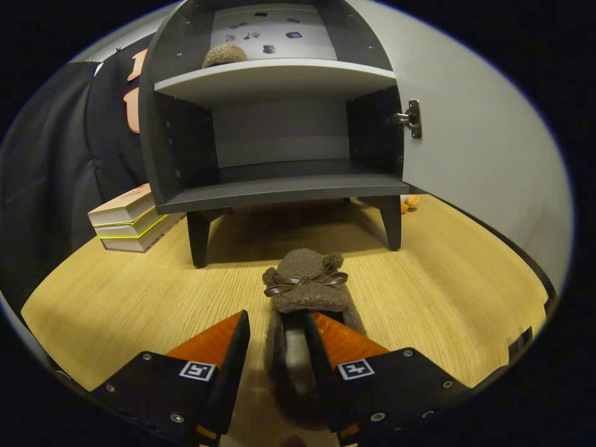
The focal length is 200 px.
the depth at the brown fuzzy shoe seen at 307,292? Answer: roughly 15.3 centimetres
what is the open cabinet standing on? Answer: a light wooden surface
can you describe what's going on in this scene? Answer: a black gripper with orange pads is positioned at a fuzzy brown slipper with a bow on a light wooden surface. behind it is a dark cabinet on legs with its door open, and a stack of books sits off to the left. there's a dark cloth in the background too.
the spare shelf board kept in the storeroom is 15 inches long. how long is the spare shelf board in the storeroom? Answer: 15 inches
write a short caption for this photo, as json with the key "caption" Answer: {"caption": "a robot gripper reaching for a fuzzy brown slipper in front of an open cabinet"}
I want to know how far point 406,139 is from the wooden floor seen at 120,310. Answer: roughly 48.1 centimetres
